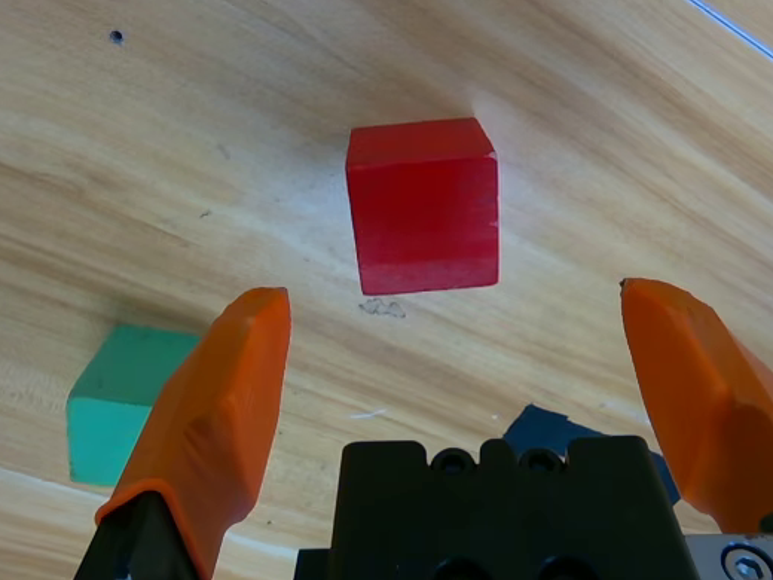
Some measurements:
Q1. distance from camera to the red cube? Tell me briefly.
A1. 0.158 metres, roughly.

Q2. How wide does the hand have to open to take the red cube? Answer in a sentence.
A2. I'd estimate 0.040 metres.

